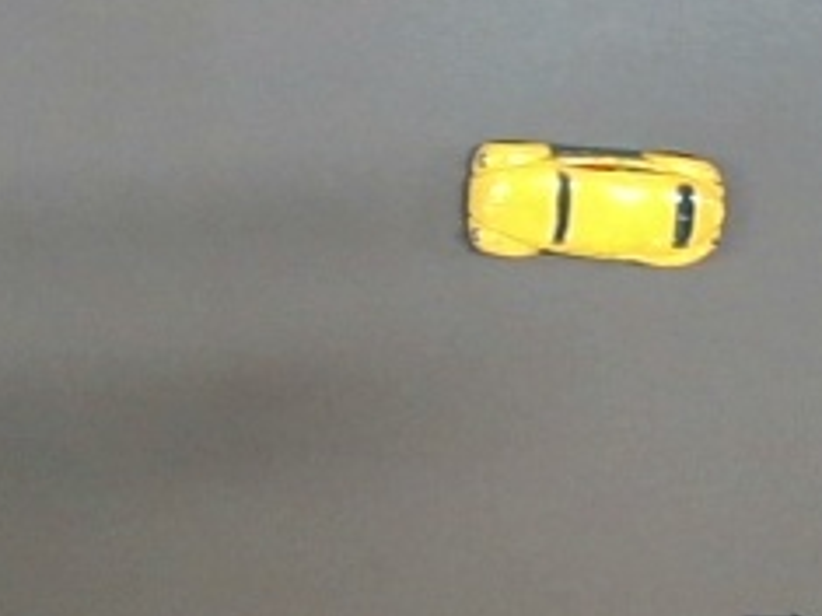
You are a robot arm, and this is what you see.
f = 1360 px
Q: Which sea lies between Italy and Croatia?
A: The Adriatic Sea lies between Italy and Croatia.
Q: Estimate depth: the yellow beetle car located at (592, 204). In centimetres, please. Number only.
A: 54.3
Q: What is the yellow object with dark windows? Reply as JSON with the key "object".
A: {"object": "toy car"}
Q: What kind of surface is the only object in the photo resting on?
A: A plain grey surface
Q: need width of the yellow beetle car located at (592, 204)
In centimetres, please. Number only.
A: 4.3
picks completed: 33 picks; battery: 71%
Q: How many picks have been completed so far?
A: 33 picks
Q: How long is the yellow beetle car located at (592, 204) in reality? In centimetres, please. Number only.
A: 10.7
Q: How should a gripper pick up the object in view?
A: Gently, by its two long sides
